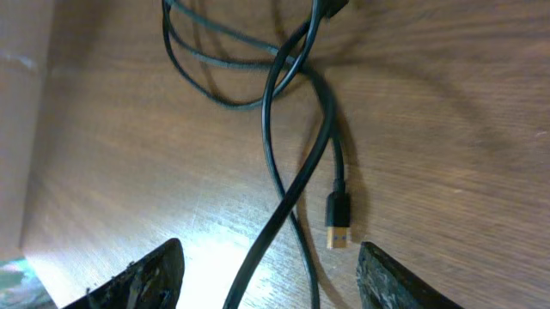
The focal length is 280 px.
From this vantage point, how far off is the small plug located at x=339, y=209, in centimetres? Maybe 16.8 centimetres.
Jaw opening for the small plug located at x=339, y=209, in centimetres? Around 1.4 centimetres, I'd say.
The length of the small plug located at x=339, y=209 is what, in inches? Around 1.3 inches long.
